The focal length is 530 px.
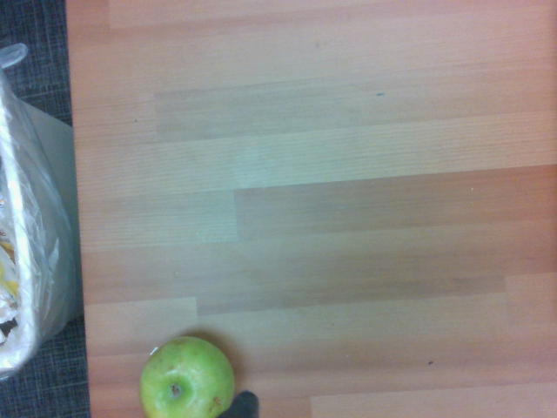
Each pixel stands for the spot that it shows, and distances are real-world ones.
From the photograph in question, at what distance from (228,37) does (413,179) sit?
0.180m

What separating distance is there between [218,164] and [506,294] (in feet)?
0.780

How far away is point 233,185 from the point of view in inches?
15.99

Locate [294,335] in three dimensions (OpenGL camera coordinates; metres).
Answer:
(0.012, -0.096, -0.402)

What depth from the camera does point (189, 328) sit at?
0.405 m

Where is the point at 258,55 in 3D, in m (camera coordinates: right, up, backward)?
(-0.016, 0.119, -0.408)

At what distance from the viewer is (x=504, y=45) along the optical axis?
1.321 ft

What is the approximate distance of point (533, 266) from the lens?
39.6 centimetres

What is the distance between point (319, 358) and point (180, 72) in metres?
0.244

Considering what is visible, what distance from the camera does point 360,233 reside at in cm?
40.1

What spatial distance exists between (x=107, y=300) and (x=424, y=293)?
241 mm

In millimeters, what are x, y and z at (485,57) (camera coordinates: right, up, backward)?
(156, 115, -403)

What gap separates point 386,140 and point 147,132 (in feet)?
0.605

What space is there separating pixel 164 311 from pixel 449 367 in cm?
21.8

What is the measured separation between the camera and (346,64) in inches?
15.96

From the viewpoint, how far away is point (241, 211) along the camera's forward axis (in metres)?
0.406

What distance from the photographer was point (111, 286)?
1.338 feet

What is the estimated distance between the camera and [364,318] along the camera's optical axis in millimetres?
400
